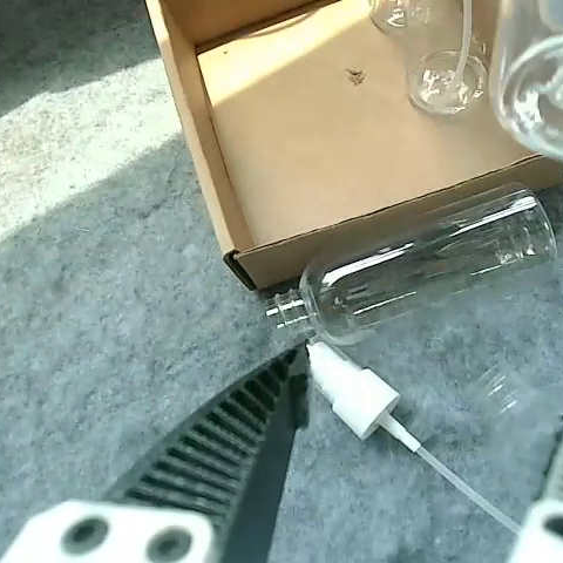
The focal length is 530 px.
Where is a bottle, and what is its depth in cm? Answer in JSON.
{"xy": [494, 245], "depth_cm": 20.3}
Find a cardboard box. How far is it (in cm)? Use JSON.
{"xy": [314, 151], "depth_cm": 25.6}
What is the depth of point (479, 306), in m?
0.222
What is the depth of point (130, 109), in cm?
28.3
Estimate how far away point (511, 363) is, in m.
0.213
